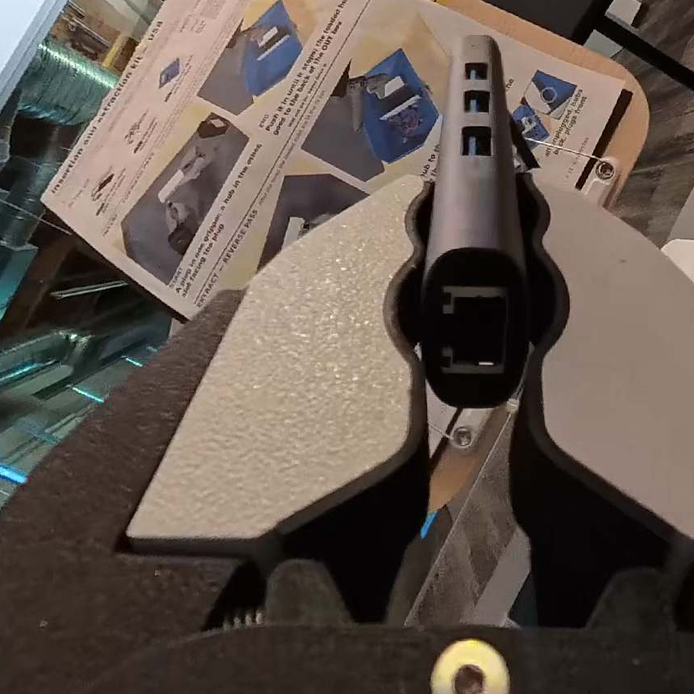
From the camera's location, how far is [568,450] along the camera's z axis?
0.07m

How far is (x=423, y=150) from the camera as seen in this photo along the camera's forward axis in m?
0.44

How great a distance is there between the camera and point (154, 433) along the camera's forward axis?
0.08m

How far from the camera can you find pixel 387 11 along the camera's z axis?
0.44 m

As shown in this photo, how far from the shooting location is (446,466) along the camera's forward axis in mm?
436

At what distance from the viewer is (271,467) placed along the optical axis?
0.08 metres

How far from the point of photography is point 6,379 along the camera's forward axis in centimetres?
538.6

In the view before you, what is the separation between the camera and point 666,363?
78 millimetres

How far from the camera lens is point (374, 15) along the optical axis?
446mm
